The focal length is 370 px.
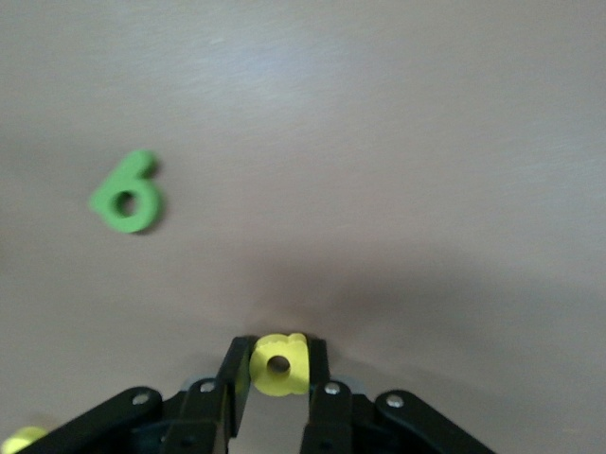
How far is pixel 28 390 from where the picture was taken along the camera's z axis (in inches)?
6.82

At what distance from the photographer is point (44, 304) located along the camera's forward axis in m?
0.167

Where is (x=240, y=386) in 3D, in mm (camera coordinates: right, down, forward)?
(-25, 60, 139)

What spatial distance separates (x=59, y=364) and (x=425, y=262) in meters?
0.174

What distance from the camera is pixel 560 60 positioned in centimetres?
14.0

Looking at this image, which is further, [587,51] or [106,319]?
[106,319]

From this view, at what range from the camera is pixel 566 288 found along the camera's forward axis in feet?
0.495

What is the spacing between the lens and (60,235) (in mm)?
162

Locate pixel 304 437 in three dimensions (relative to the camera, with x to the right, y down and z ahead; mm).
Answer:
(0, 51, 89)

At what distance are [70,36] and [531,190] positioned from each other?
199mm

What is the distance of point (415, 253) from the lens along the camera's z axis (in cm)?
15.3

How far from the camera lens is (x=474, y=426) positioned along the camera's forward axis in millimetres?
162

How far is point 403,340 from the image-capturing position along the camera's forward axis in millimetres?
158

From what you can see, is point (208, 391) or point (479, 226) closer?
point (208, 391)

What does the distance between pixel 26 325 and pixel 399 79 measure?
0.198 meters

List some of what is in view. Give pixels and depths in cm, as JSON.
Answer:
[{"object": "green rounded letter", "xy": [127, 197], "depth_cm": 15.6}]

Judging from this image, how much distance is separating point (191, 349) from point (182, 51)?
0.420 ft
